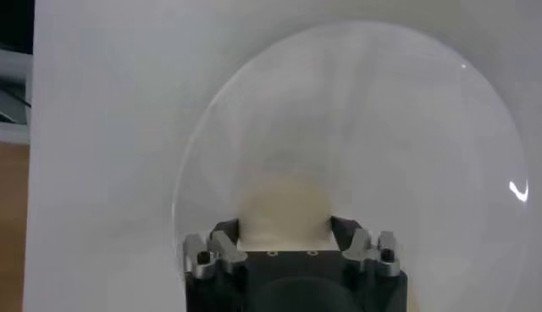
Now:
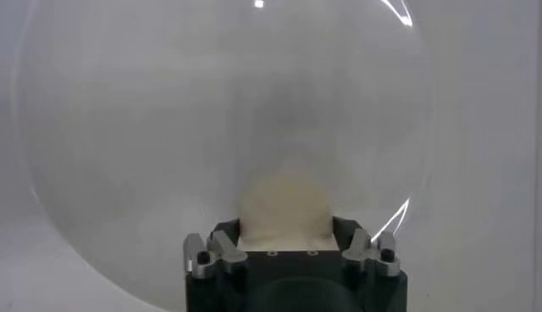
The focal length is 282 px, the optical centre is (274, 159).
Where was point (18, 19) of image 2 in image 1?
[181, 121]
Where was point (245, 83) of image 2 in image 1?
[356, 185]
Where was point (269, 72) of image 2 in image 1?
[379, 176]
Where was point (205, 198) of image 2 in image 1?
hidden
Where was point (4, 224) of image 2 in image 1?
[144, 289]
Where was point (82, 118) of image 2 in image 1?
[219, 207]
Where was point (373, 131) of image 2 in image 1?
[467, 237]
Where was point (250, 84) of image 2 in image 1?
[360, 186]
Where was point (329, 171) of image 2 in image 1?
[421, 270]
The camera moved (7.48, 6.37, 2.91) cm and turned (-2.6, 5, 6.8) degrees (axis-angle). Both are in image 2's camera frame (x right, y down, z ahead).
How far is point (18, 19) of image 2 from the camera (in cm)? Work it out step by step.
Match in image 1: (181, 121)
Lens distortion: small
With the camera's turn undone = (181, 121) rotated by (2.6, -5, -6.8) degrees = (147, 120)
Disparity in x = 147 - 18 = 129 px
Pixels from centre = 147 - 274 = -127 px
Depth = (focal length × move right - pixels from centre × move ahead) / disparity = (282 × 7.48 - (-127) × 2.91) / 129 = (2109.36 - (-369.57)) / 129 = 2478.93 / 129 = 19.2 cm
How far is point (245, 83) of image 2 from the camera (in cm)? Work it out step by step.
Match in image 1: (356, 185)
Lens distortion: small
With the camera's turn undone = (356, 185) rotated by (2.6, -5, -6.8) degrees = (331, 164)
Disparity in x = 331 - 245 = 86 px
Pixels from centre = 331 - 274 = 57 px
Depth = (focal length × move right - pixels from centre × move ahead) / disparity = (282 × 7.48 - 57 × 2.91) / 86 = (2109.36 - 165.87) / 86 = 1943.49 / 86 = 22.6 cm
